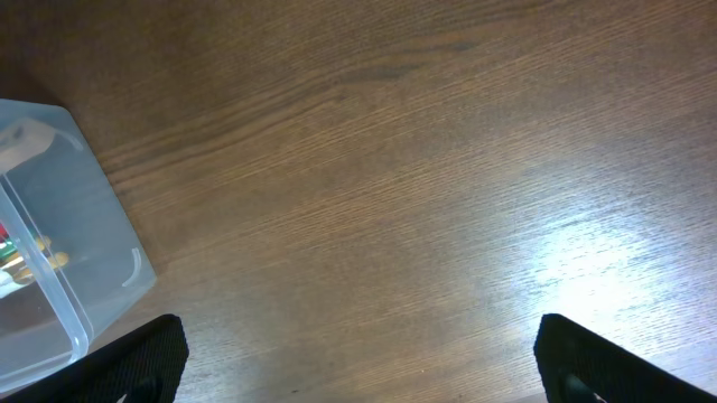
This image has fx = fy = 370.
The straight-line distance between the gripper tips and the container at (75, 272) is 9.0 in.
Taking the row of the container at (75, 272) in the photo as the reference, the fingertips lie below it.
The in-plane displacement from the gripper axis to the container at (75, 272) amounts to 7.2 in left and 2.7 in down.
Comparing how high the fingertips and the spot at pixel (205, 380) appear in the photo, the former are higher.
